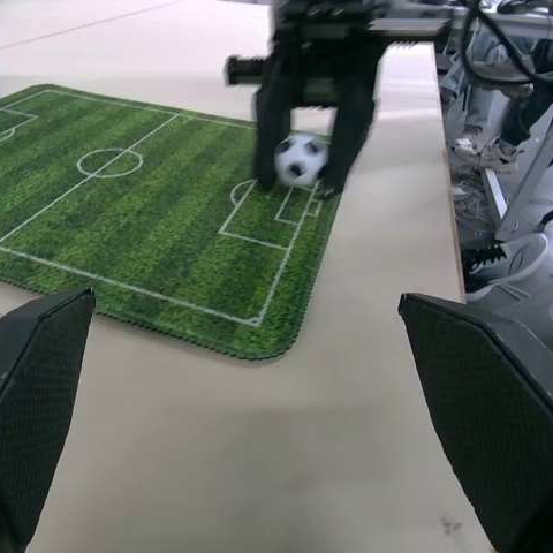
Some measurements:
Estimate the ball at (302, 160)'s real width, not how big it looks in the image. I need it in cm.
2.4

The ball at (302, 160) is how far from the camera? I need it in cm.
21.0

